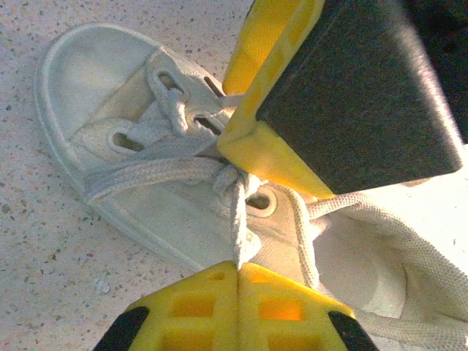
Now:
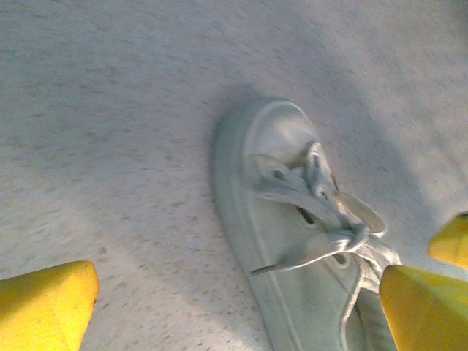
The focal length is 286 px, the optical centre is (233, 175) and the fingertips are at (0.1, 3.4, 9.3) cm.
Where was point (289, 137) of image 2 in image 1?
[107, 77]
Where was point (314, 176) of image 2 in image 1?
[171, 105]
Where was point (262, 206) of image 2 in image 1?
[122, 200]
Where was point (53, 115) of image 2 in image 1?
out of view
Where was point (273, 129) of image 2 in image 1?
[74, 82]
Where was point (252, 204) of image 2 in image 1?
[114, 203]
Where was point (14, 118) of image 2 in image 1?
out of view
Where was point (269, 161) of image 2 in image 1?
[99, 130]
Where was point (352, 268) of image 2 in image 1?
[282, 206]
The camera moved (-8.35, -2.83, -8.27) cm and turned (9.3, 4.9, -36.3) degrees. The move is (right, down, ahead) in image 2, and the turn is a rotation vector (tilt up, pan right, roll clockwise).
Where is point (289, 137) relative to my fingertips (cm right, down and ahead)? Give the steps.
Match in image 1: (107, 77)
Lens distortion: small
With the camera's turn undone = (107, 77) rotated by (-9.3, -4.9, 36.3) degrees = (154, 61)
Disparity in x = 154 - 289 = -135 px
Pixels from centre = 154 - 233 = -79 px
Depth = (focal length * move right - pixels from centre * move ahead) / disparity = (286 * (-8.35) - (-79) * (-8.27)) / (-135) = (-2388.1 - 653.33) / (-135) = -3041.43 / (-135) = 22.5 cm
Right of the camera = (x - centre x) * depth / focal length = (289 - 233) * 22.5 / 286 = 4.4 cm
Down from the camera = (y - centre y) * depth / focal length = (137 - 175) * 22.5 / 286 = -3.0 cm
Offset = (right, down, depth) - fingertips = (4.4, -3.0, 22.5) - (0.1, 3.4, 9.3) = (4.3, -6.4, 13.2) cm
Is that point where the fingertips would close? no
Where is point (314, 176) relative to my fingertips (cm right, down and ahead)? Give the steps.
Match in image 1: (171, 105)
Lens distortion: small
With the camera's turn undone = (171, 105) rotated by (-9.3, -4.9, 36.3) degrees = (188, 119)
Disparity in x = 188 - 314 = -126 px
Pixels from centre = 188 - 233 = -45 px
Depth = (focal length * move right - pixels from centre * move ahead) / disparity = (286 * (-8.35) - (-45) * (-8.27)) / (-126) = (-2388.1 - 372.15) / (-126) = -2760.25 / (-126) = 21.9 cm
Right of the camera = (x - centre x) * depth / focal length = (314 - 233) * 21.9 / 286 = 6.2 cm
Down from the camera = (y - centre y) * depth / focal length = (176 - 175) * 21.9 / 286 = 0.1 cm
Offset = (right, down, depth) - fingertips = (6.2, 0.1, 21.9) - (0.1, 3.4, 9.3) = (6.1, -3.3, 12.6) cm
Is that point where the fingertips would close? no
